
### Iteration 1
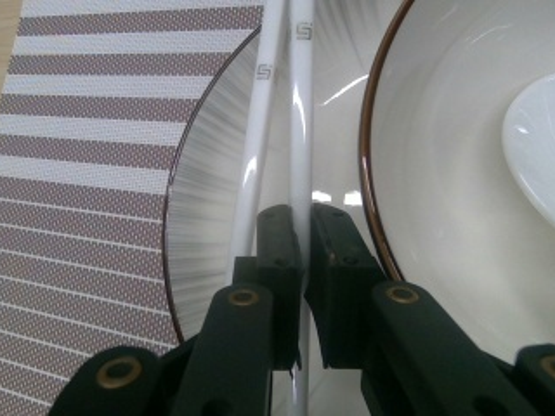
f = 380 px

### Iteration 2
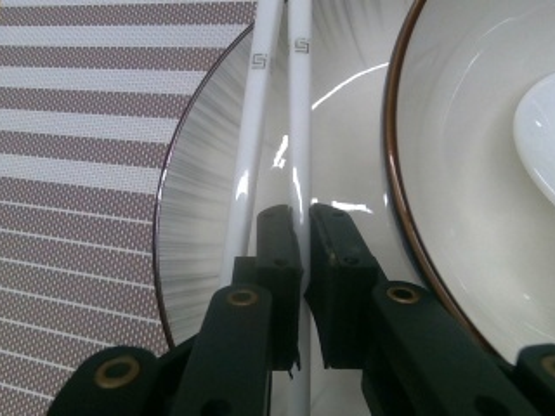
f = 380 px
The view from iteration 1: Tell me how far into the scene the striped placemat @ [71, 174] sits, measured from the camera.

18.2 centimeters


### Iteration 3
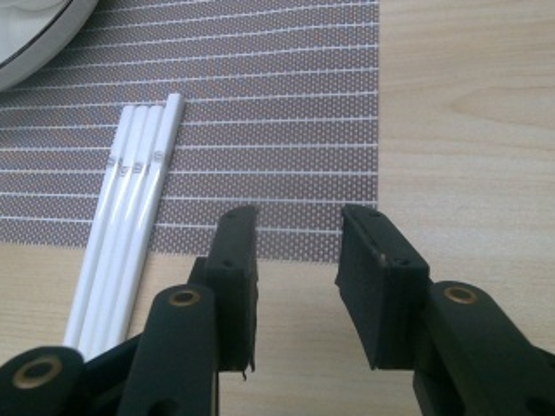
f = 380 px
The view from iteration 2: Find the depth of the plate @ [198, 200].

12.9 centimeters

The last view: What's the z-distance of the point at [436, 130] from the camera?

15.8 centimeters

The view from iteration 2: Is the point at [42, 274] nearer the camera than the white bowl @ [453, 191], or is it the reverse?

the white bowl @ [453, 191]

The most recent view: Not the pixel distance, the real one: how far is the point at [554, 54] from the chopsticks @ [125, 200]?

19.2 centimeters

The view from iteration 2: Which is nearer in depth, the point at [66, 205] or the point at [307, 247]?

the point at [307, 247]

